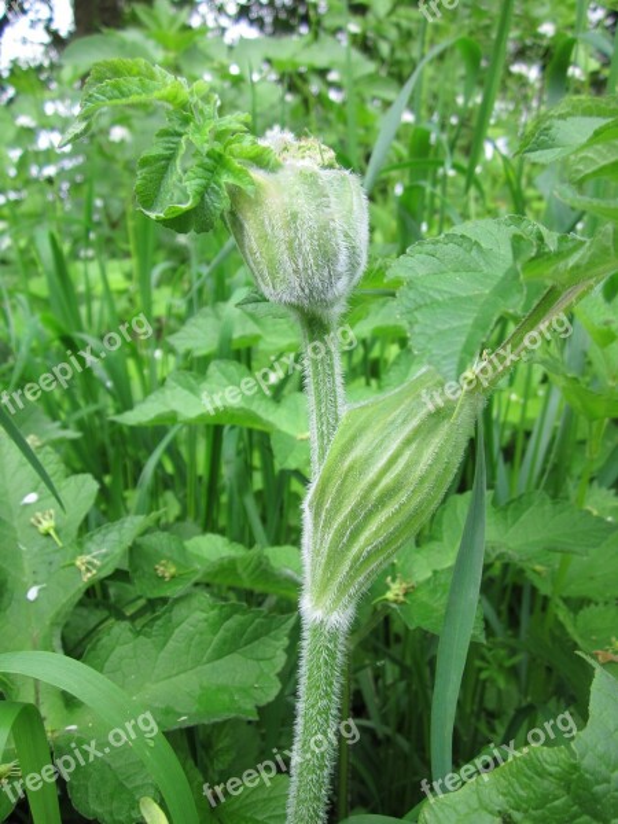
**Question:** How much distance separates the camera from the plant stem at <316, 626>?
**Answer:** 41.4 cm

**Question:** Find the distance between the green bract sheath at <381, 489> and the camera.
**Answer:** 39.1 cm

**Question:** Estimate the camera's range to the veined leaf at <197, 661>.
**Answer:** 44.5 cm

